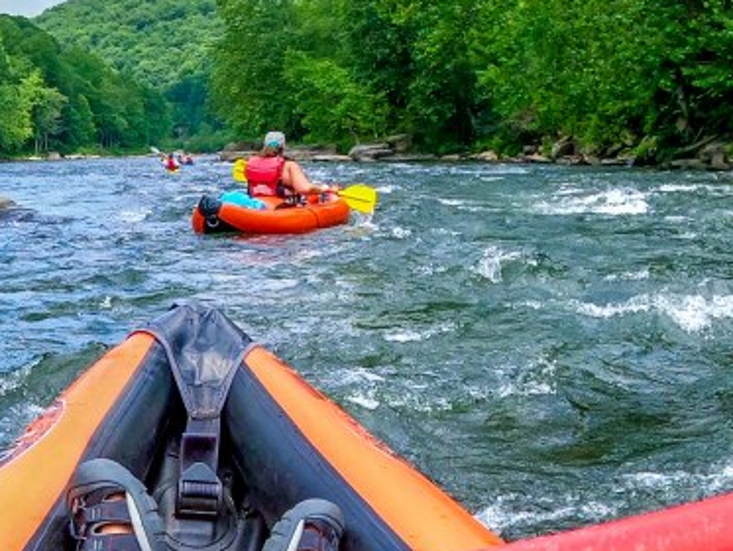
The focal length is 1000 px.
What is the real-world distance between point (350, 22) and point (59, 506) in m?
34.7

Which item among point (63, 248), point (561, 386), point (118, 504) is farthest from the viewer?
point (63, 248)

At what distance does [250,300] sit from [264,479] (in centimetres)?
413

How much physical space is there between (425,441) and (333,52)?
38.8m

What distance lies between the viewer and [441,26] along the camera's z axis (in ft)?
67.5

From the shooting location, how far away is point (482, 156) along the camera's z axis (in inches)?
1136

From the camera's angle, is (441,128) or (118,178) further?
(441,128)

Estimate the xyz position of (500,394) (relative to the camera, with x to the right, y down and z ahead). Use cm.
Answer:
(57, 52, 460)

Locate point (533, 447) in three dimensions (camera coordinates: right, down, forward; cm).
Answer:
(61, 65, 396)

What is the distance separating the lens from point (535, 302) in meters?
6.59

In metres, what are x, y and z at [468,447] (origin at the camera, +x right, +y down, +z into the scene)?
(0.37, 0.65, 3.95)

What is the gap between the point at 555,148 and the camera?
24636 millimetres

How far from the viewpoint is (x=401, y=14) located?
18179mm

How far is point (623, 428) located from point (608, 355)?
1.14m

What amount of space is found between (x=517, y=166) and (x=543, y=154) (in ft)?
10.8

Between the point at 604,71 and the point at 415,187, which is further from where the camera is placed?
the point at 604,71

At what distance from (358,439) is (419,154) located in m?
30.3

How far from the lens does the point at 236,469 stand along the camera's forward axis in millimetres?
2906

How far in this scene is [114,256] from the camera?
9.03 meters

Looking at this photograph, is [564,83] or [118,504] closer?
[118,504]

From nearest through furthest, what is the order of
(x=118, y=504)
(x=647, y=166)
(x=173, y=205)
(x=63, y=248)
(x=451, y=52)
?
(x=118, y=504), (x=63, y=248), (x=173, y=205), (x=647, y=166), (x=451, y=52)

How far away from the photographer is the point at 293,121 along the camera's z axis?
44.3 metres

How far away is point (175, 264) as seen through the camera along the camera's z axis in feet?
27.9
